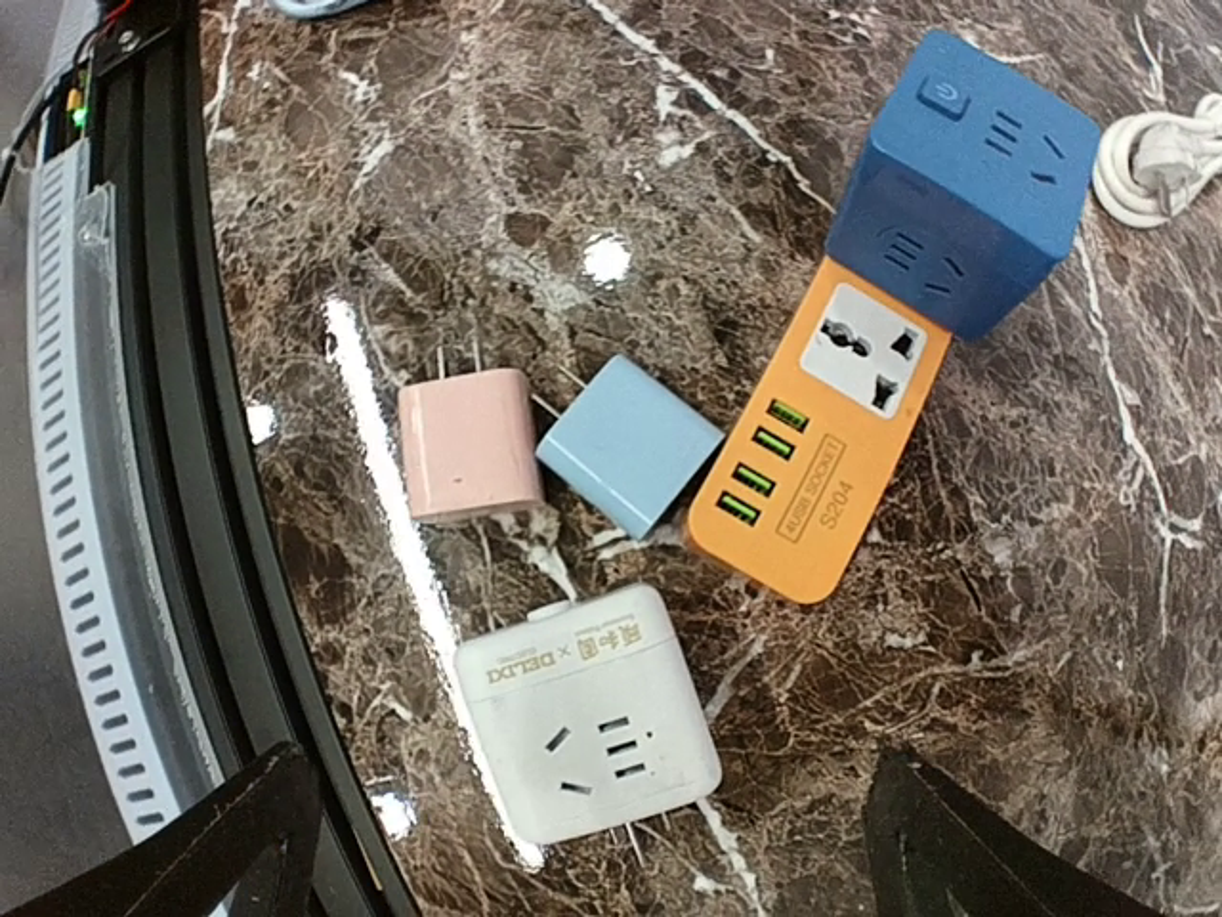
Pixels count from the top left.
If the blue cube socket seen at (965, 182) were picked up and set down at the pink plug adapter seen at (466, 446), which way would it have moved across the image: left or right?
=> Left.
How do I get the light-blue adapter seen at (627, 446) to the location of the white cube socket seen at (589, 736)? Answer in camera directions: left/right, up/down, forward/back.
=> Left: 0.4 in, then down: 2.8 in, then back: 1.7 in.
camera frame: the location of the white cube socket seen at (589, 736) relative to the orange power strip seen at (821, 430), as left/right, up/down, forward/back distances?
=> Left: 2.7 in, then down: 3.0 in, then back: 1.4 in.
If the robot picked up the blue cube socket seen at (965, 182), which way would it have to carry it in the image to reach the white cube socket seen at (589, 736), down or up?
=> Down.
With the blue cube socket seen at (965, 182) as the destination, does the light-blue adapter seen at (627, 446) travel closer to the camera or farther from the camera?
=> Closer.
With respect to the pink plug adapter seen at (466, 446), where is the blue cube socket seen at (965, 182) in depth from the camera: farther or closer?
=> Closer.
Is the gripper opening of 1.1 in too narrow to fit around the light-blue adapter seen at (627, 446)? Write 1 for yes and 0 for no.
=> 1
